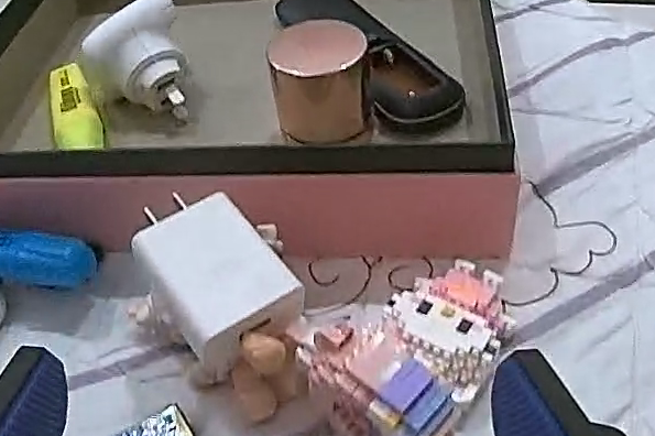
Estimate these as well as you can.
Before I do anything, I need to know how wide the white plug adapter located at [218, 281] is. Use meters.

Somewhere near 0.044 meters.

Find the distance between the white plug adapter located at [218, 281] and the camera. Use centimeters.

I'd estimate 22.1 centimeters.

